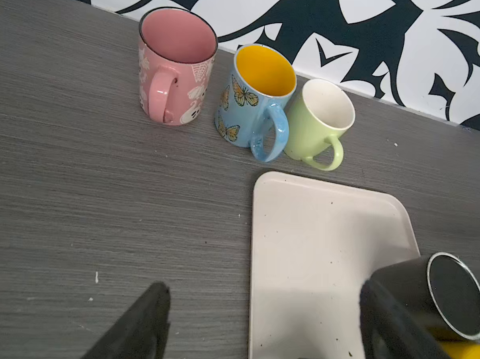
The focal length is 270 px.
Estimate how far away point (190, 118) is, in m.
0.37
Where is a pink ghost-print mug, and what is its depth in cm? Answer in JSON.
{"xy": [178, 39], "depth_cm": 34.2}
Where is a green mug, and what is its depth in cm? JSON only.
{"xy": [327, 113], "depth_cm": 41.1}
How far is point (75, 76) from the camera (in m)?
0.36
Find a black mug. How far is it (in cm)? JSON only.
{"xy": [433, 284], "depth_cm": 28.6}
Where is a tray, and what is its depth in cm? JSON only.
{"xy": [330, 231], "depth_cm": 38.4}
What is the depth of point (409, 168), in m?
0.52
